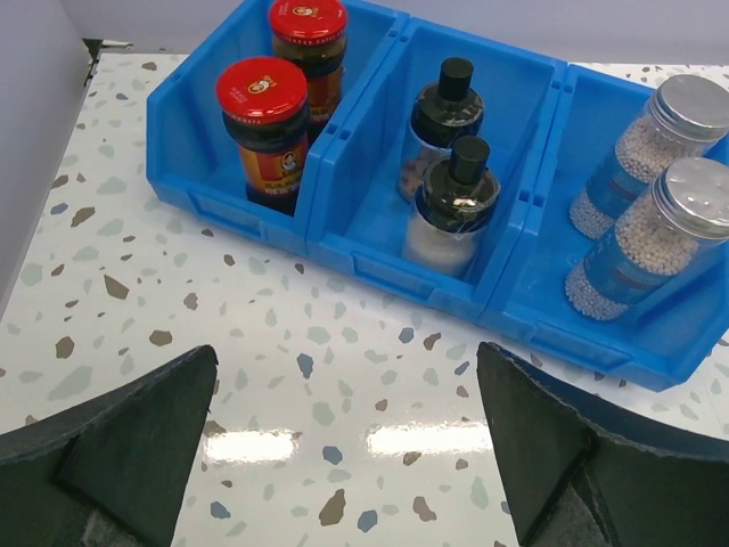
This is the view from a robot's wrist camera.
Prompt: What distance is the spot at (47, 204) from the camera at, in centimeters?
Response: Roughly 42.3 cm

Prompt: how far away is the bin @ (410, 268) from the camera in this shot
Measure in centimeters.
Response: Roughly 35.2 cm

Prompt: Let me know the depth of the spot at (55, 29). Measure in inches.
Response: Roughly 19.8 in

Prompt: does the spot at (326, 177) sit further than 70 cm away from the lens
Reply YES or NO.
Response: NO

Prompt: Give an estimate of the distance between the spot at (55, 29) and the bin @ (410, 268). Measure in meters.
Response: Roughly 0.503 m

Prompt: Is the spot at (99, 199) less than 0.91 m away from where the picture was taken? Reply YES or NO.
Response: YES

